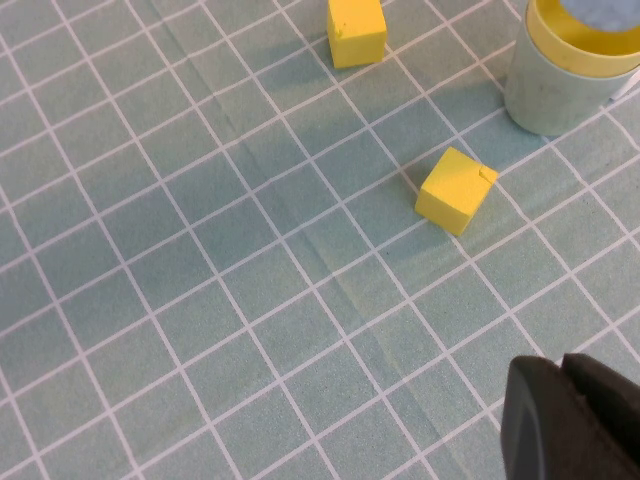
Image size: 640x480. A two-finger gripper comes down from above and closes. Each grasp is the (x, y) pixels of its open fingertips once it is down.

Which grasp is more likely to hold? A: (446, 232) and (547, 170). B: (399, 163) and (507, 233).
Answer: B

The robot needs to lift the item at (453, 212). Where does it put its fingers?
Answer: [[413, 176], [490, 222]]

